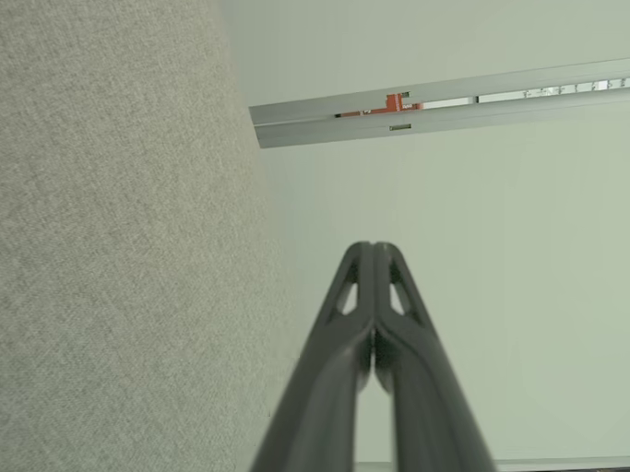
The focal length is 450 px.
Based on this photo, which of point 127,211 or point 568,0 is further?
point 568,0

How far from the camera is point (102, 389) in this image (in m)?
0.20

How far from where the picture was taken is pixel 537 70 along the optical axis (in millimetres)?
645

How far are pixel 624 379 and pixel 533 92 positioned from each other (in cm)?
74.6

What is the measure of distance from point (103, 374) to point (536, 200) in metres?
0.75

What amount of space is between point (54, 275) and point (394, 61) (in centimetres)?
60.5

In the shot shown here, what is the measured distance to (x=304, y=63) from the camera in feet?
2.28

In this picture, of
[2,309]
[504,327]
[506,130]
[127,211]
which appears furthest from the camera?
[504,327]

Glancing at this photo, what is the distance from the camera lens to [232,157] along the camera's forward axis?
0.35 metres

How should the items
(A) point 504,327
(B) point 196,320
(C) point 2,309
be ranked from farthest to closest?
(A) point 504,327 > (B) point 196,320 > (C) point 2,309

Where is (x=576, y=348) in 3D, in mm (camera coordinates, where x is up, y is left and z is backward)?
(-248, -578, -935)

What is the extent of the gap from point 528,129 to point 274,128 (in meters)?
0.42

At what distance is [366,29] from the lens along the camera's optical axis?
65.4 cm

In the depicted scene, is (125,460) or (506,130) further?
(506,130)

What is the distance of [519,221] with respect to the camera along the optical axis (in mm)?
788

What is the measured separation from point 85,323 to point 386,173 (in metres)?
0.63

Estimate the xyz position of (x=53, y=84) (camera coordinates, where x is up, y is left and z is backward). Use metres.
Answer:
(0.062, 0.106, -0.190)

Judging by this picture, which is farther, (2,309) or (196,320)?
(196,320)

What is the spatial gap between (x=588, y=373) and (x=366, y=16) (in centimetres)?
90.8

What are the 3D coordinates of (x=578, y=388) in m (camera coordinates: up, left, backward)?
(-0.363, -0.626, -1.004)

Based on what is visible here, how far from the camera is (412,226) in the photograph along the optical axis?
0.82 metres

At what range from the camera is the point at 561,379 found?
0.99m

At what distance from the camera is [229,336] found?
31.7 centimetres
